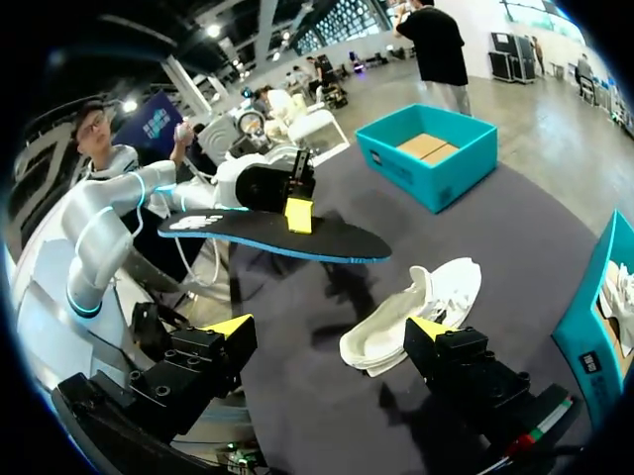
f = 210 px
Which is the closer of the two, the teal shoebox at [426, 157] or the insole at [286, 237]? the insole
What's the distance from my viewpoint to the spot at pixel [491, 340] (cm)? ~25.9 cm
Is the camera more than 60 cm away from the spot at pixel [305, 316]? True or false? false
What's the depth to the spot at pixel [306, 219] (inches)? ~8.1 in
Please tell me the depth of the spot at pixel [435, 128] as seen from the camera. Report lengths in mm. ~622 mm
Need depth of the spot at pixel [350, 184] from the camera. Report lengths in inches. ~27.7 in
